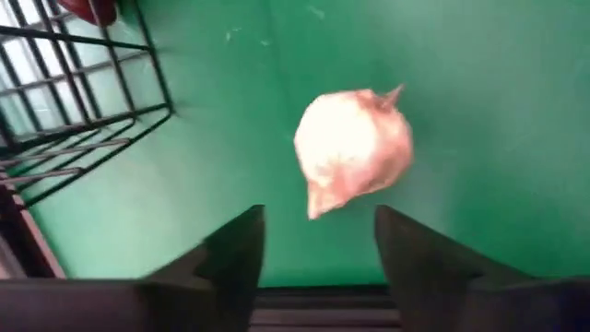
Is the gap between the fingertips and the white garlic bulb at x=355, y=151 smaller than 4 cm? Yes
